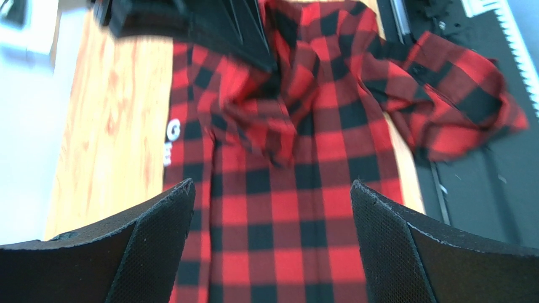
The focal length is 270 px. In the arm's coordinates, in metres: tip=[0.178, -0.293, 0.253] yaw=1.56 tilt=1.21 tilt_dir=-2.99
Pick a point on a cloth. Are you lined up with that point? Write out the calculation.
Cloth: at (281, 245)
Where the gripper would land if it went straight down: (342, 220)
Offset right in the image ≈ -0.086 m
Offset up in the image ≈ -0.034 m
Image right, in the arm's axes = (cos(yaw), sin(yaw)) = (cos(1.56), sin(1.56)) = (0.011, 1.000)
Image up, in the arm's axes = (-sin(yaw), cos(yaw)) = (-1.000, 0.011)
Move = offset right × image right + offset up × image up = -0.086 × (0.011, 1.000) + (-0.034) × (-1.000, 0.011) = (0.033, -0.086) m
New position = tip + move = (0.178, -0.293) + (0.033, -0.086) = (0.211, -0.379) m
Distance to move = √(0.033² + (-0.086)²) = 0.092 m
Lined up (within 0.02 m)? 0.092 ≥ 0.02, so no
